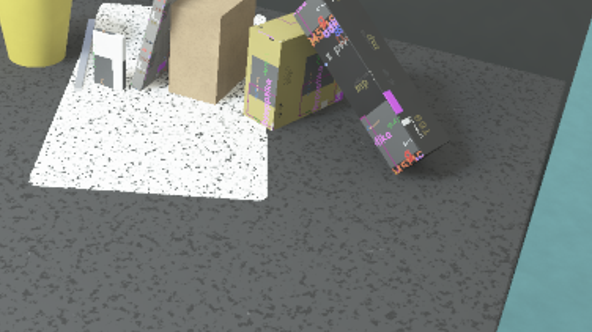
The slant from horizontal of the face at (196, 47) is 90°.
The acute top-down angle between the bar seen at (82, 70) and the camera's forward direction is 10°.
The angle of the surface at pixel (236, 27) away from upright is 0°.
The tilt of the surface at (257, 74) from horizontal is 90°.
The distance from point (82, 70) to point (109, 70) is 4.7 centimetres.
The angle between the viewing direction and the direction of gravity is 58°.
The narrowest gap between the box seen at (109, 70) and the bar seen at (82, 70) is 1.1 centimetres.
